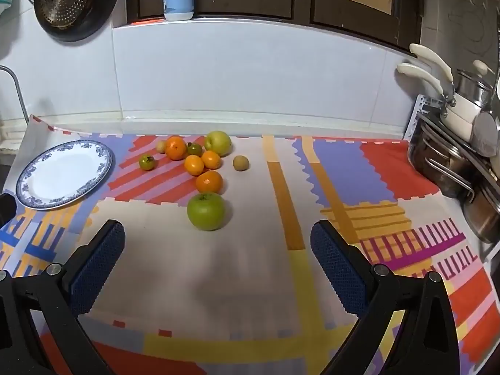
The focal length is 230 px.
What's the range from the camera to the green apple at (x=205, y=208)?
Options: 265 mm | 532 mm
265 mm
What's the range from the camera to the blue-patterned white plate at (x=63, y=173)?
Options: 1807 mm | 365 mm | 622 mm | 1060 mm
365 mm
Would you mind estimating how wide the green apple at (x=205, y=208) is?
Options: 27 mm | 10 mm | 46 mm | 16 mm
46 mm
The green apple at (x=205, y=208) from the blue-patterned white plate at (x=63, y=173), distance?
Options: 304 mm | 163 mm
304 mm
